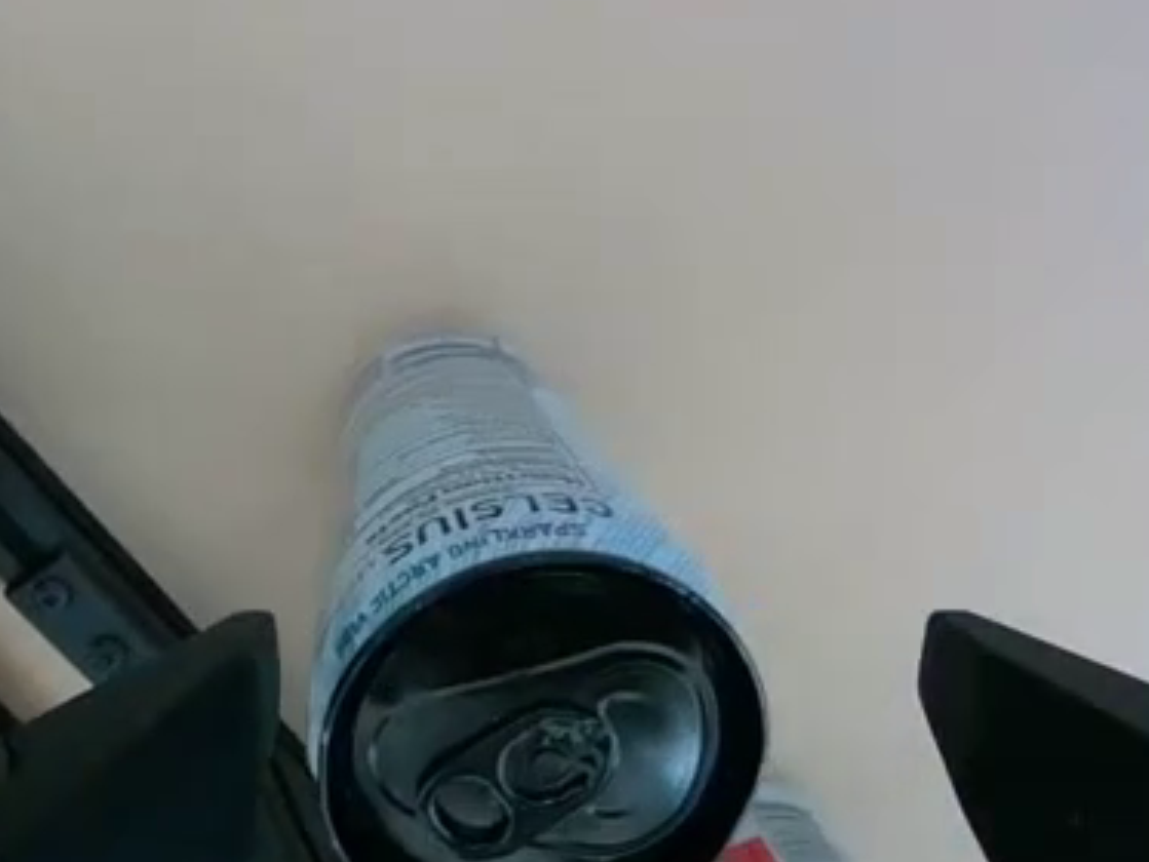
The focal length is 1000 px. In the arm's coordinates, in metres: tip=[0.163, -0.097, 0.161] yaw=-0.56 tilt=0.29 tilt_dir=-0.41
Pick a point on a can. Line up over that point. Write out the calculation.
Can: at (534, 684)
Going straight down, the gripper lands at: (594, 645)
Offset right in the image ~ -0.007 m
Offset up in the image ~ -0.004 m
Image right, in the arm's axes = (cos(yaw), sin(yaw)) = (cos(-0.56), sin(-0.56)) = (0.847, -0.531)
Image up, in the arm's axes = (-sin(yaw), cos(yaw)) = (0.531, 0.847)
Move = offset right * image right + offset up * image up = -0.007 * (0.847, -0.531) + (-0.004) * (0.531, 0.847) = (-0.008, 0.000) m
Goal = tip + move = (0.163, -0.097) + (-0.008, 0.000) = (0.155, -0.097) m
Length of the move = sqrt((-0.008)**2 + 0.000**2) = 0.008 m
Lined up before moving (within 0.02 m)? 0.008 < 0.02, so yes
